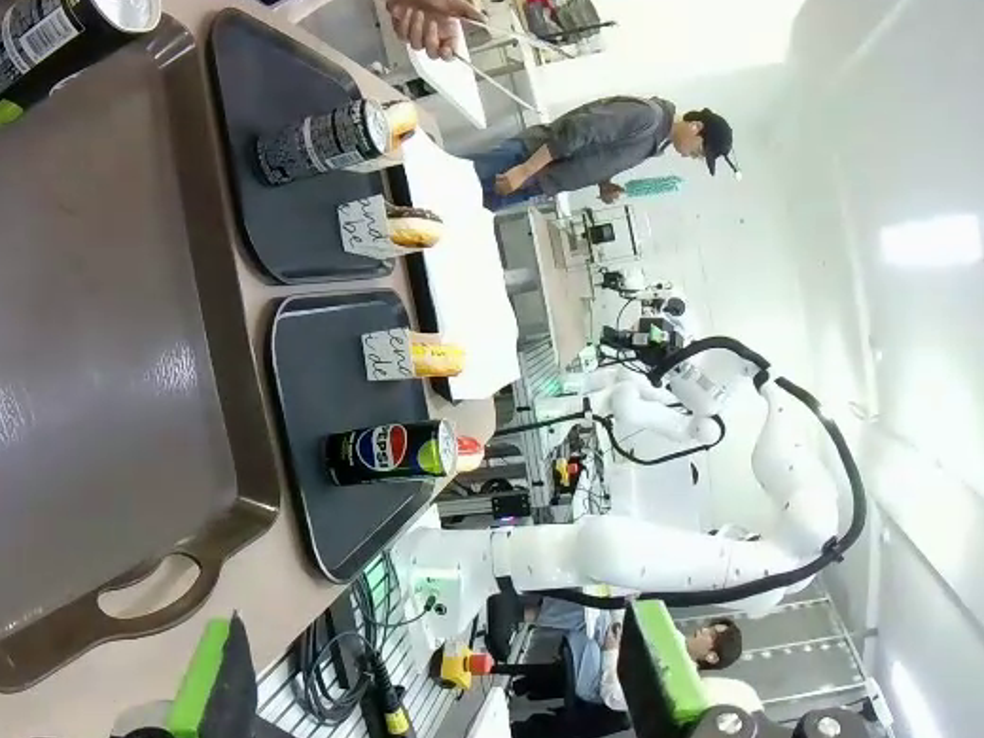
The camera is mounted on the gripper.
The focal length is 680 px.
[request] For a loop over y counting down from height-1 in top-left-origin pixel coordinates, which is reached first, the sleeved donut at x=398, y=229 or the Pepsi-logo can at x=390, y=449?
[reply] the Pepsi-logo can
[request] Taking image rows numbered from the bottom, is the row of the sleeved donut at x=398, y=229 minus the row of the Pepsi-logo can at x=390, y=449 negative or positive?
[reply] positive
